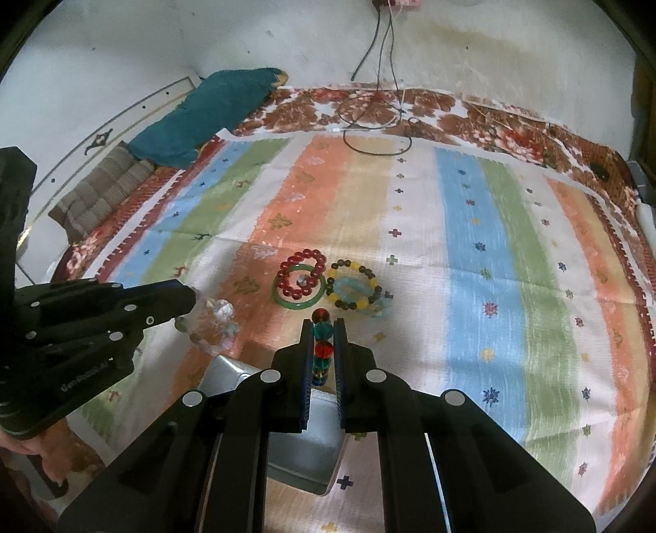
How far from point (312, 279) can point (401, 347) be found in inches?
5.74

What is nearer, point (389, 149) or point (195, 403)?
point (195, 403)

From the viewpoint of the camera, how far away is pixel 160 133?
624mm

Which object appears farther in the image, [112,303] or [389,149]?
[389,149]

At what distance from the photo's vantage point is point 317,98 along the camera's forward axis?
763 mm

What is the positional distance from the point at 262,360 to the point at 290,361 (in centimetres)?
20.7

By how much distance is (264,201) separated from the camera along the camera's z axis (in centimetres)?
45.7

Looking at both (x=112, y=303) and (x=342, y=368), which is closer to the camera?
(x=342, y=368)

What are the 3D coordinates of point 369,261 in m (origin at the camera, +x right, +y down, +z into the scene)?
(0.059, -0.009, 0.349)

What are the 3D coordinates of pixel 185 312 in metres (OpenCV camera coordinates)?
(-0.087, 0.027, 0.137)

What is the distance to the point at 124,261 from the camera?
0.404 metres

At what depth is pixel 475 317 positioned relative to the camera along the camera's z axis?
10.82 inches

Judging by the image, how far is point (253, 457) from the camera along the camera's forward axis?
0.045 metres

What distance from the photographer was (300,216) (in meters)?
0.420

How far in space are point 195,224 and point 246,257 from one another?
16.9 cm

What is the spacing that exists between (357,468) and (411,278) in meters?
0.241

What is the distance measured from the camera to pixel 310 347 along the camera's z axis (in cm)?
10.1

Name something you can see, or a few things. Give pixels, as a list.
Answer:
- multicolour bead bracelet [322,349]
